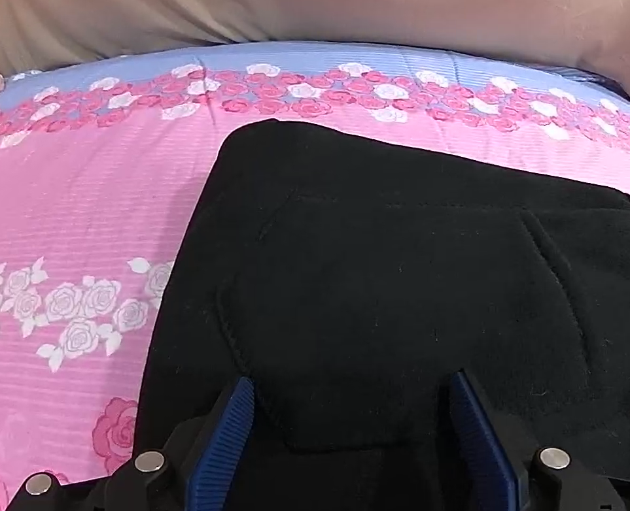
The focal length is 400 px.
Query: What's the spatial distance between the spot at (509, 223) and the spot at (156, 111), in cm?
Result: 34 centimetres
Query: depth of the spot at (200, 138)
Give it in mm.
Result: 323 millimetres
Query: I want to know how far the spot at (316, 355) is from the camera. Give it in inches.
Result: 5 inches
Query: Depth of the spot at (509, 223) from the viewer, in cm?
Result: 16 centimetres
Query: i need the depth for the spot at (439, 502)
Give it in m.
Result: 0.10 metres
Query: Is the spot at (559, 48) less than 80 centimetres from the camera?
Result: yes
